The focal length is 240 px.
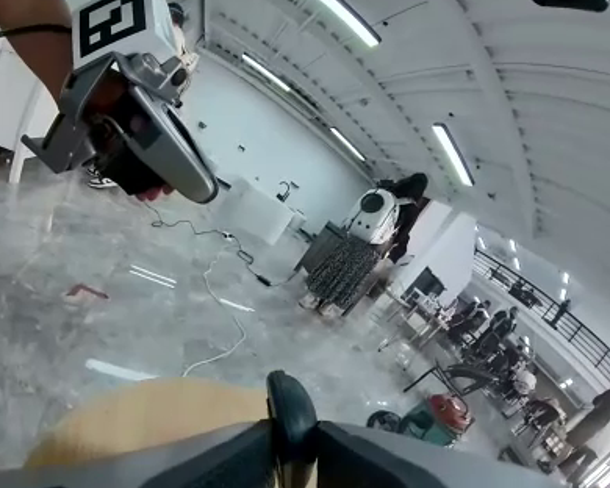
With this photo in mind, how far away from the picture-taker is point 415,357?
300.9cm

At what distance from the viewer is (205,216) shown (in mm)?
2665

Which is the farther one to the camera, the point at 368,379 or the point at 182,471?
the point at 368,379

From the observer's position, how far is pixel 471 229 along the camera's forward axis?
453.0 centimetres

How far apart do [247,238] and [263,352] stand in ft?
6.474

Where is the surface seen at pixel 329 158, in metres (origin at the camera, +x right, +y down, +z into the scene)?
(0.606, -2.156, 6.016)

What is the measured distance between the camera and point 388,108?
11.838 ft

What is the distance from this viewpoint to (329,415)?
3.202 ft

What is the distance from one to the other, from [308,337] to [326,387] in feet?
1.522

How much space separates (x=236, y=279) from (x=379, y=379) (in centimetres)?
141.9

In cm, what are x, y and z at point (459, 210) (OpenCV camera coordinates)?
(302.6, -78.4, 435.1)

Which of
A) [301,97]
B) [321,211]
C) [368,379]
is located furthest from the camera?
[321,211]

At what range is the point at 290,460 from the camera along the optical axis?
2.85 inches

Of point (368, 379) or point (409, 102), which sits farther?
point (409, 102)

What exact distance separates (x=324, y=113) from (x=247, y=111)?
5.699 ft

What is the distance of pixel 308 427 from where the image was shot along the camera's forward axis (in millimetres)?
81

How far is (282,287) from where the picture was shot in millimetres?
2196

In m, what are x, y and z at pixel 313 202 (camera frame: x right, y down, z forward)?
(0.221, -1.065, 6.165)

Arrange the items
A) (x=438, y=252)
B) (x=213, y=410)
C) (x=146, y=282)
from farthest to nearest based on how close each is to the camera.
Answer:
1. (x=438, y=252)
2. (x=146, y=282)
3. (x=213, y=410)

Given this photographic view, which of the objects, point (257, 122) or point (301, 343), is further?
point (257, 122)

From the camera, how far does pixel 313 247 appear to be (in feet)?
9.552

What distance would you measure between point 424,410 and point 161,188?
4.759 ft

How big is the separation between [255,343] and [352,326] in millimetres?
1569
